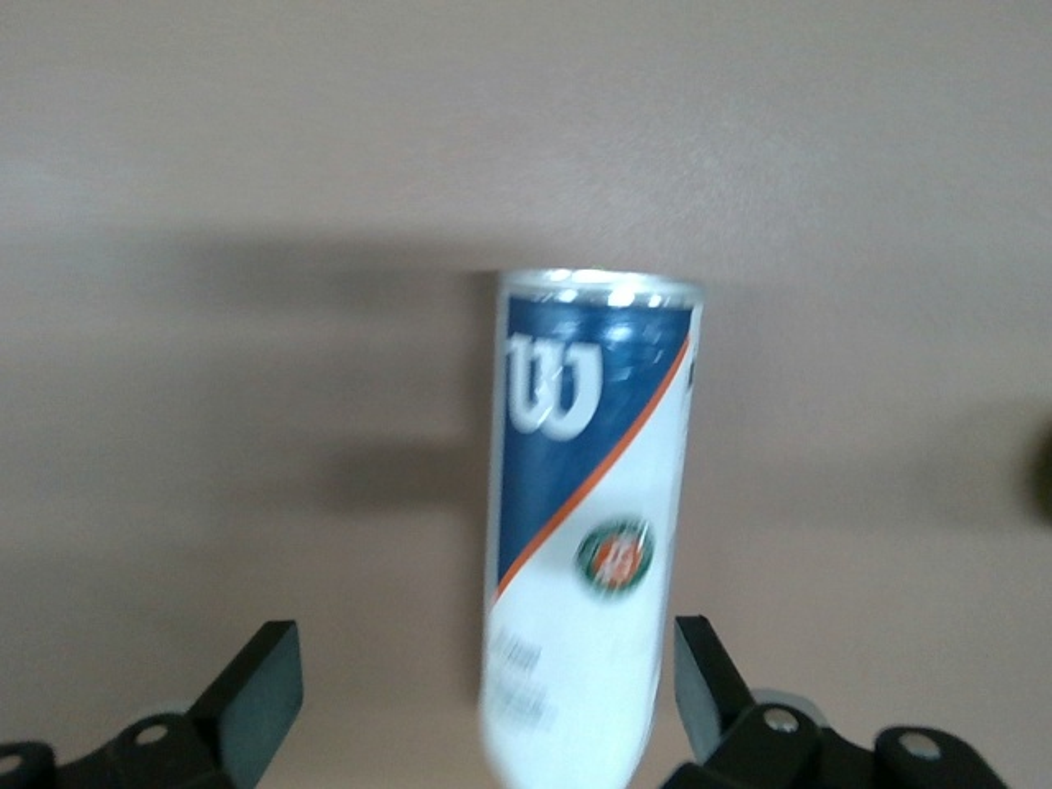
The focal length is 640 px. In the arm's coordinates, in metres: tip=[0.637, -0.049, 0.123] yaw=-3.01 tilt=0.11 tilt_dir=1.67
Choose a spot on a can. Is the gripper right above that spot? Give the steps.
Can: pixel (592, 561)
Where the gripper would land: (497, 530)
Error right in the picture ≈ 0.032 m
Error up in the picture ≈ -0.005 m
Picture right, in the arm's axes = (cos(yaw), sin(yaw)) = (cos(-3.01), sin(-3.01)) = (-0.991, -0.131)
Picture up, in the arm's axes = (-sin(yaw), cos(yaw)) = (0.131, -0.991)
Move = error right × picture right + error up × picture up = 0.032 × (-0.991, -0.131) + (-0.005) × (0.131, -0.991) = (-0.032, 0.001) m
Goal = tip + move = (0.637, -0.049) + (-0.032, 0.001) = (0.605, -0.048) m
Length of the move = √((-0.032)² + 0.001²) = 0.032 m
Lined up (within 0.02 m)? 0.032 ≥ 0.02, so no
